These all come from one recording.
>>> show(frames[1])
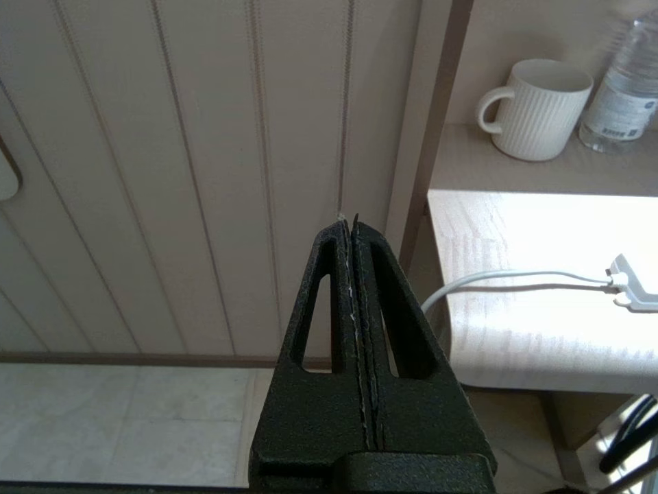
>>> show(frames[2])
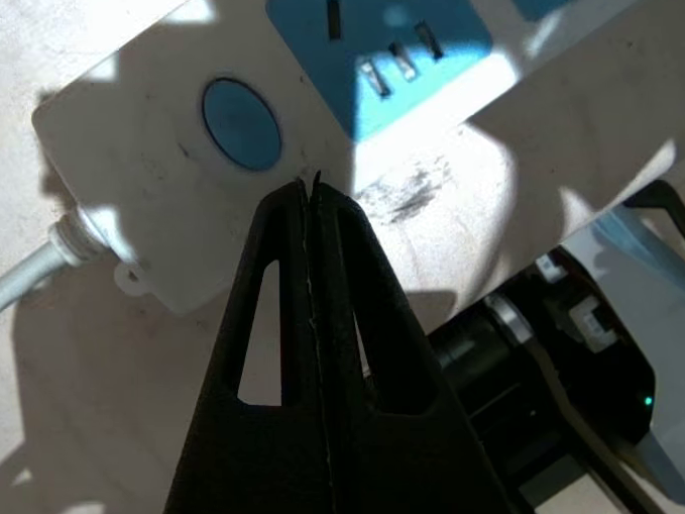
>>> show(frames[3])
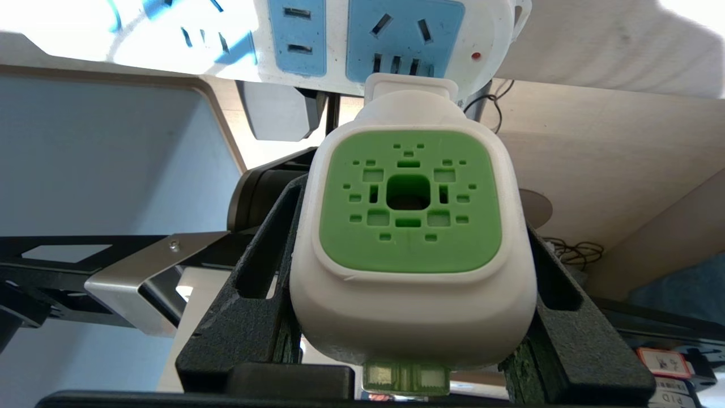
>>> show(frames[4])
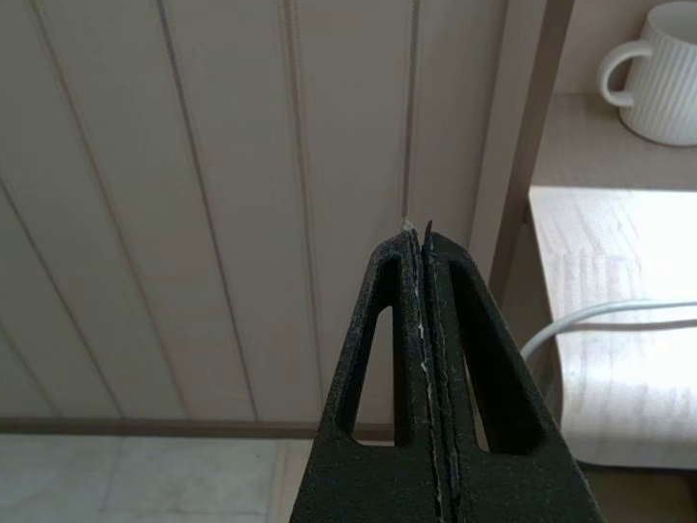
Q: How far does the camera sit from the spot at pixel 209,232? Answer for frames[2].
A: The spot at pixel 209,232 has a depth from the camera of 15.4 centimetres.
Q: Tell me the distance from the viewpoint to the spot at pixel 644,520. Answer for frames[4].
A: From where the picture was taken, the spot at pixel 644,520 is about 98.7 centimetres away.
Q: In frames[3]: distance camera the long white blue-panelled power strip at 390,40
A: The distance from the camera to the long white blue-panelled power strip at 390,40 is 12.6 centimetres.
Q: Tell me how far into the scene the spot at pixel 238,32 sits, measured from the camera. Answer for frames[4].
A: The spot at pixel 238,32 lies at roughly 59.0 centimetres from the camera.
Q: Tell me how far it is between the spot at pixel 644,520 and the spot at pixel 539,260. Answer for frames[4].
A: Straight-line distance, the spot at pixel 644,520 to the spot at pixel 539,260: 76.0 centimetres.
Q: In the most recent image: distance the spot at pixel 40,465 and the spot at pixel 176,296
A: The actual distance between the spot at pixel 40,465 and the spot at pixel 176,296 is close to 45.9 centimetres.
